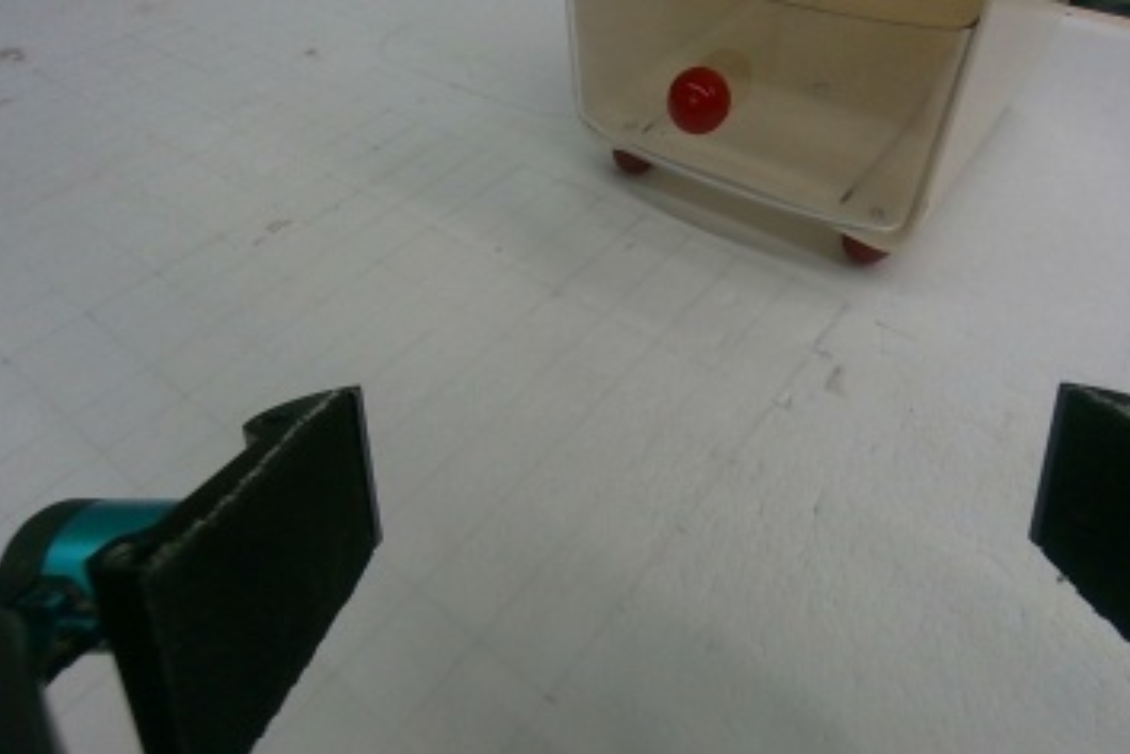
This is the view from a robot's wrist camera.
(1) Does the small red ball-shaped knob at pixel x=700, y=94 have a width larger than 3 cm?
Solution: no
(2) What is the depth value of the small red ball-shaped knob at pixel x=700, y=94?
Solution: 184 mm
